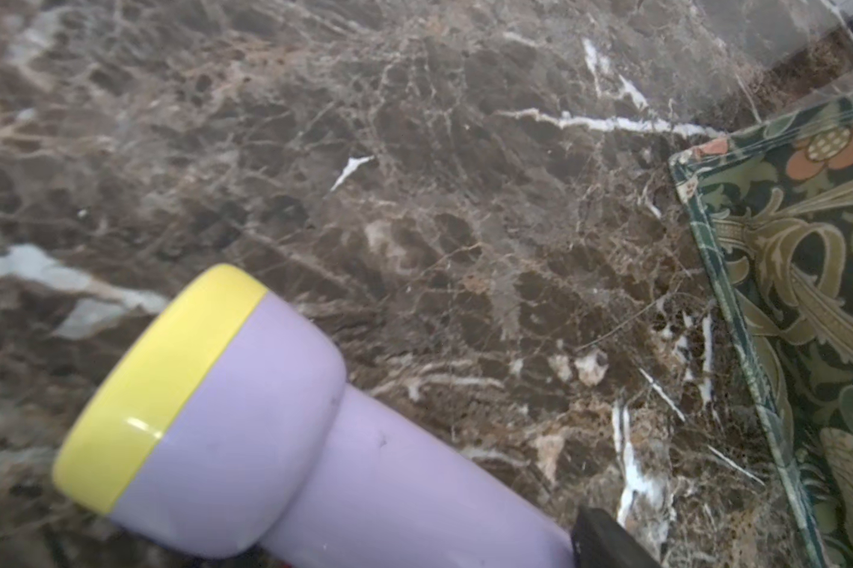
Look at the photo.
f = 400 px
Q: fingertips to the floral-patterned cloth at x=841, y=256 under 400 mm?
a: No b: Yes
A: b: Yes
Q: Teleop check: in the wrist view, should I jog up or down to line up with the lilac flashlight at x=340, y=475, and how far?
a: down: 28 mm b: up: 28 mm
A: b: up: 28 mm
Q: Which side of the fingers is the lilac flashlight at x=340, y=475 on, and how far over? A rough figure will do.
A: Left: 13 mm
